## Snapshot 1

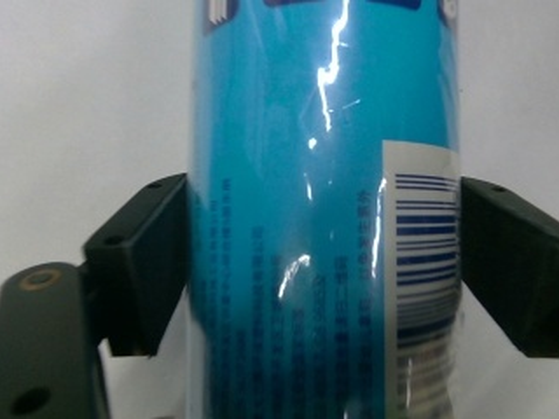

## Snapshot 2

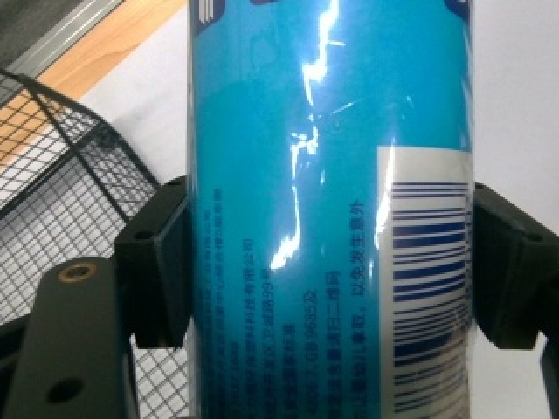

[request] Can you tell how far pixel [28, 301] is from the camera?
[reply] 13.0 in
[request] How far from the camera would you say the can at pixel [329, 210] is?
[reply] 2.6 in
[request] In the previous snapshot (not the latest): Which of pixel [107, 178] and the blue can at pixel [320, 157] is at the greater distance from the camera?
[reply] Pixel [107, 178]
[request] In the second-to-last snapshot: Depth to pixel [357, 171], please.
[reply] 2.6 in
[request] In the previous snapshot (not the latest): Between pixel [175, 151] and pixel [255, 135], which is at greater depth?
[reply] Pixel [175, 151]
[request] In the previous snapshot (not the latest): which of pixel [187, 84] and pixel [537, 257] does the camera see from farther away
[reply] Pixel [187, 84]
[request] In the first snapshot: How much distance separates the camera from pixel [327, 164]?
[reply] 2.6 in
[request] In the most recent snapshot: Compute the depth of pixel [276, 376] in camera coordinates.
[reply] 2.7 in
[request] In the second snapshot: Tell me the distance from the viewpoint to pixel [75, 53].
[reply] 14.7 in
